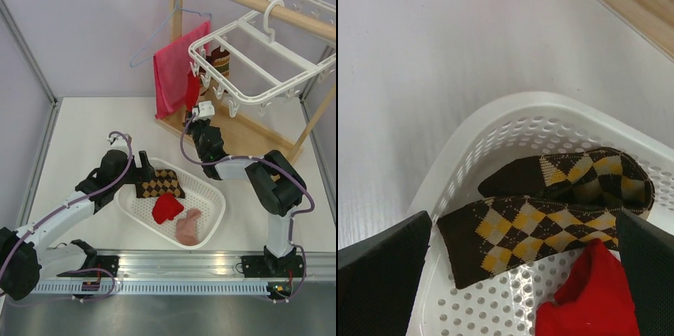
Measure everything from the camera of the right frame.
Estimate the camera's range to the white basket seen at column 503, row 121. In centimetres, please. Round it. 20 cm
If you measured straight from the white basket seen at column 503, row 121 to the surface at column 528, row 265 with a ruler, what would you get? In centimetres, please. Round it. 14 cm
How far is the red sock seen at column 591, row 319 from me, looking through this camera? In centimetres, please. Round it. 23 cm
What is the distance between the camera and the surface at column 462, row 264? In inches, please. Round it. 9 in
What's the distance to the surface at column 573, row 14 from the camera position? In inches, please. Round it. 13 in
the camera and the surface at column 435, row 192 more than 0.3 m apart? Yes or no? no
